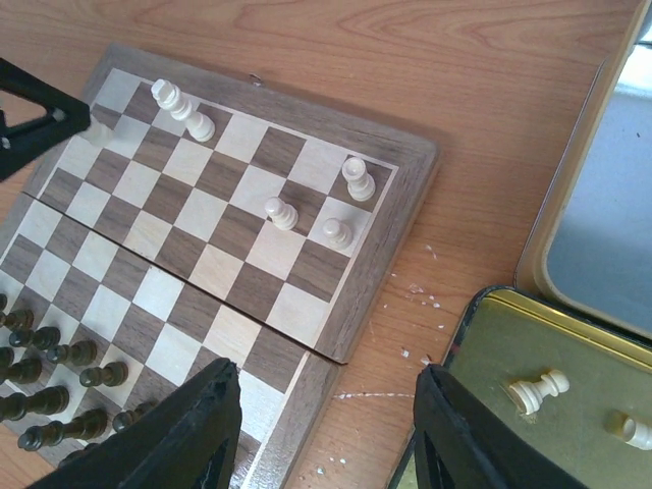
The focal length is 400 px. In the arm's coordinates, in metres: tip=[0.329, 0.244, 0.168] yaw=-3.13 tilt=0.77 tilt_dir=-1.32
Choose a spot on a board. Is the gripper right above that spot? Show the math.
Board: at (177, 199)
Going straight down, the gripper lands at: (393, 360)
Offset right in the image ≈ -0.140 m
Offset up in the image ≈ 0.108 m
Image right, in the arm's axes = (cos(yaw), sin(yaw)) = (cos(-3.13), sin(-3.13)) = (-1.000, -0.012)
Image up, in the arm's axes = (-sin(yaw), cos(yaw)) = (0.012, -1.000)
Move = offset right × image right + offset up × image up = -0.140 × (-1.000, -0.012) + 0.108 × (0.012, -1.000) = (0.141, -0.106) m
Goal = tip + move = (0.329, 0.244) + (0.141, -0.106) = (0.470, 0.138) m
Distance to move = √(0.141² + (-0.106)²) = 0.176 m
Lined up (within 0.02 m)? 0.176 ≥ 0.02, so no
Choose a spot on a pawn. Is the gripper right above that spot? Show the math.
Pawn: at (114, 372)
Going straight down, the gripper lands at: (393, 360)
Offset right in the image ≈ -0.170 m
Offset up in the image ≈ -0.007 m
Image right, in the arm's axes = (cos(yaw), sin(yaw)) = (cos(-3.13), sin(-3.13)) = (-1.000, -0.012)
Image up, in the arm's axes = (-sin(yaw), cos(yaw)) = (0.012, -1.000)
Move = offset right × image right + offset up × image up = -0.170 × (-1.000, -0.012) + (-0.007) × (0.012, -1.000) = (0.170, 0.009) m
Goal = tip + move = (0.329, 0.244) + (0.170, 0.009) = (0.499, 0.253) m
Distance to move = √(0.170² + 0.009²) = 0.170 m
Lined up (within 0.02 m)? 0.170 ≥ 0.02, so no
